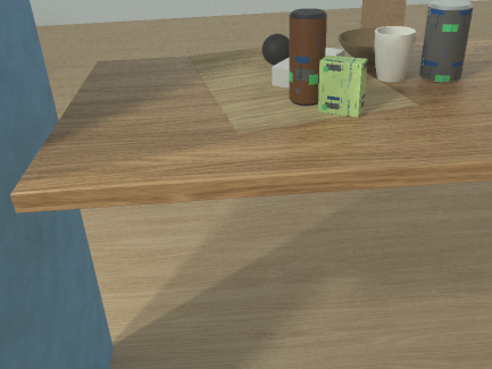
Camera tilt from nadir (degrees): 59
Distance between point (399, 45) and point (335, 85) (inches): 6.5
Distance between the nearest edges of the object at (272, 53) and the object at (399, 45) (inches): 6.0
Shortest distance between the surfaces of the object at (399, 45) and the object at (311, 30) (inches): 4.6
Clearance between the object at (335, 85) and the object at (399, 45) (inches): 4.8
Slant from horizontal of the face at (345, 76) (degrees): 90
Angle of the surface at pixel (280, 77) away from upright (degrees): 0
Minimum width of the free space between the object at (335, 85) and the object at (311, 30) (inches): 0.3
